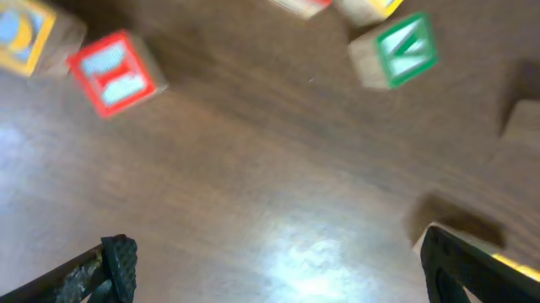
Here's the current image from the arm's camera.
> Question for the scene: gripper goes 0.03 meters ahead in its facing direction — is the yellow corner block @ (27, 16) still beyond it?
Yes.
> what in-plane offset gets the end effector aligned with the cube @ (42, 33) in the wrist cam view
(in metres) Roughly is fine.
0.10 meters to the left, 0.07 meters up.
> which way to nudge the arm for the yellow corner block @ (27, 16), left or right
Left.
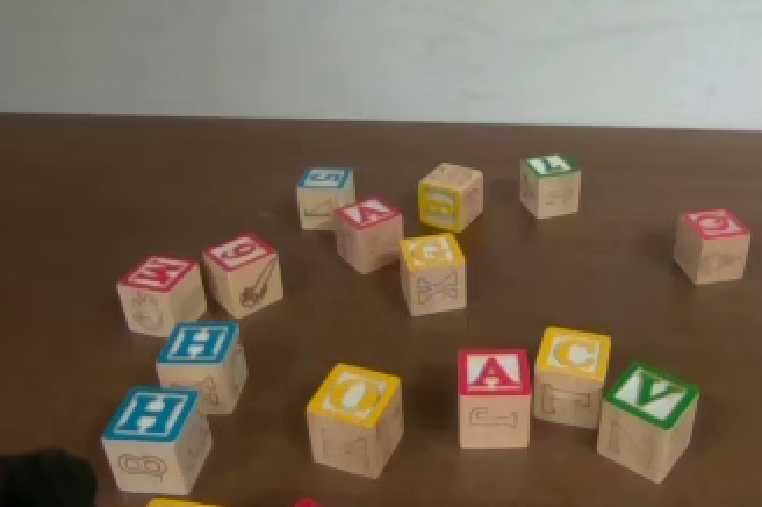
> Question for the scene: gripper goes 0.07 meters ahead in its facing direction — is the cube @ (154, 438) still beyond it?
Yes.
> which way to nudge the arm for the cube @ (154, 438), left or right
Left.
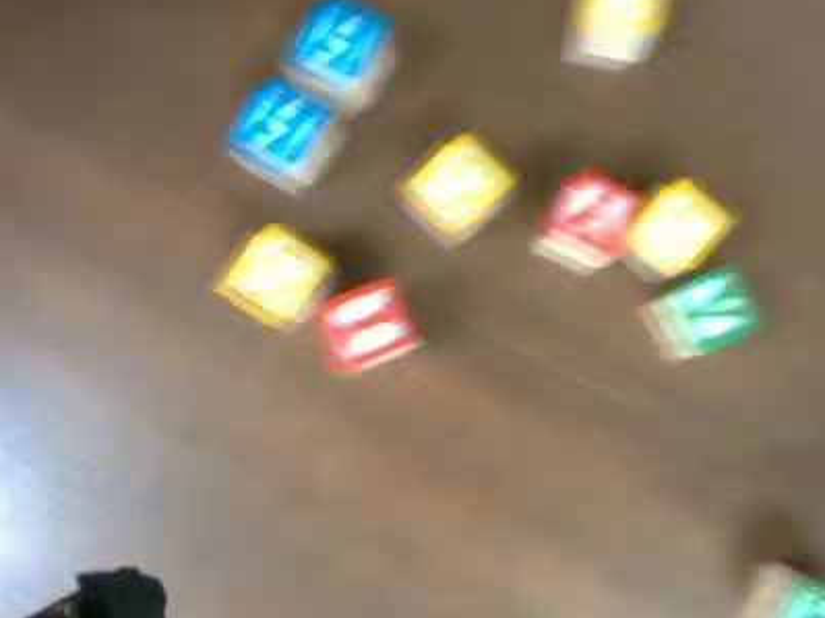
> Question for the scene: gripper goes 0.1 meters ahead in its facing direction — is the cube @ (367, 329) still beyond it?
Yes.
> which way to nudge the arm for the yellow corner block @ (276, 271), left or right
Left.
